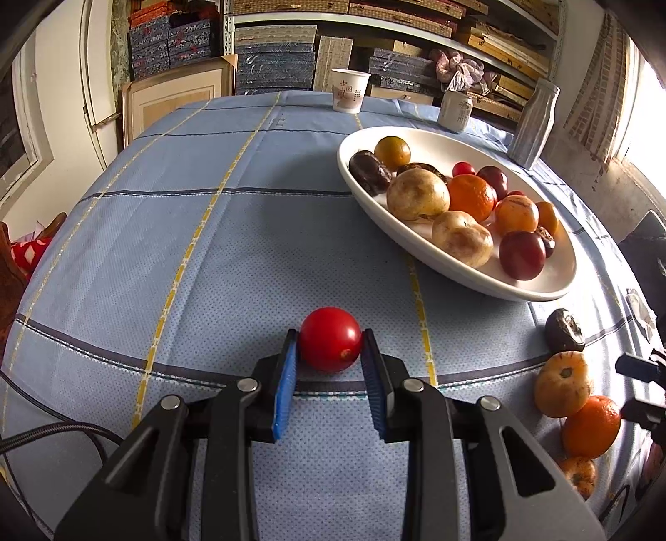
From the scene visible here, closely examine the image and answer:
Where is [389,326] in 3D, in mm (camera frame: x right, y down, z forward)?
(35, 30, 143)

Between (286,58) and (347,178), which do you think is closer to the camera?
(347,178)

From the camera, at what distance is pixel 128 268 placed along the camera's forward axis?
0.15 m

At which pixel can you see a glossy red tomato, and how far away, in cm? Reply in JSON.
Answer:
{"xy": [330, 339], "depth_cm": 10.7}

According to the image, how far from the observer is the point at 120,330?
4.65 inches

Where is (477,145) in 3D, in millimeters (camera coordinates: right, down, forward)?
(298, -259, 405)

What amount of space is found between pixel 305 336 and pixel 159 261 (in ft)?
0.41

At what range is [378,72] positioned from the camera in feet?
3.16

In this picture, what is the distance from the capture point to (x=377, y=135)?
250mm

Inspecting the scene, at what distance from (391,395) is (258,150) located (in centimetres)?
28.8

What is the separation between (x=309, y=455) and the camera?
0.10m

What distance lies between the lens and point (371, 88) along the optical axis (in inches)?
40.54

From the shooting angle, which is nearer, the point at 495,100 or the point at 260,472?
the point at 260,472

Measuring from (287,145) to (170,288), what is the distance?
226mm

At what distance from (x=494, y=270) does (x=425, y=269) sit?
59 mm

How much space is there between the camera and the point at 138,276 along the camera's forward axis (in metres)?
0.14

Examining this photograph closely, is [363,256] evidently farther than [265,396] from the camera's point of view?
Yes

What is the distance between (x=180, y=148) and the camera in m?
0.27

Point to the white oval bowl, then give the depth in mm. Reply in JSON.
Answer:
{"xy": [454, 275], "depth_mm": 134}

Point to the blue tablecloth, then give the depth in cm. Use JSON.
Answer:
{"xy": [208, 258], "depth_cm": 16.2}
